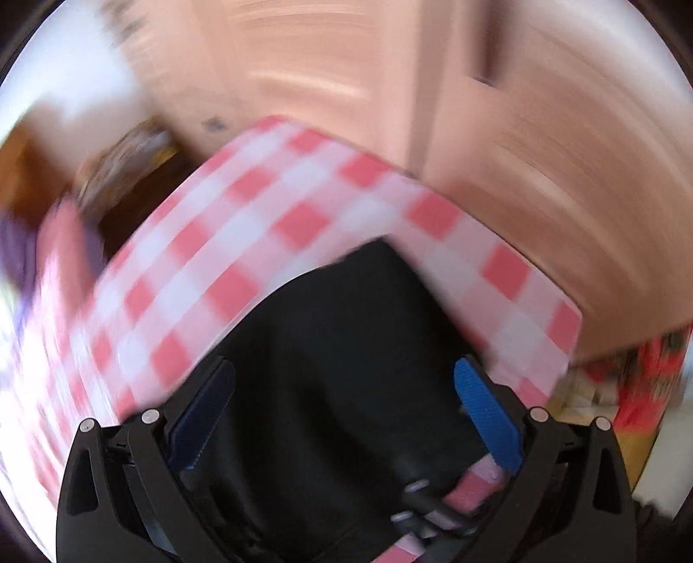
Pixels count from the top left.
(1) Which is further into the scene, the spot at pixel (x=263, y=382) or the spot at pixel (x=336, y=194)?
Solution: spot at pixel (x=336, y=194)
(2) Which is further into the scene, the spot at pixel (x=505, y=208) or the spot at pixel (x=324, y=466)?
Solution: spot at pixel (x=505, y=208)
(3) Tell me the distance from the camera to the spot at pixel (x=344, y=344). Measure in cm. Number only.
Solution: 23
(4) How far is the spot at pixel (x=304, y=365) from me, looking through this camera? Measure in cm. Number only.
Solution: 23
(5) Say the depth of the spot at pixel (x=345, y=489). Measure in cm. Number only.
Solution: 19
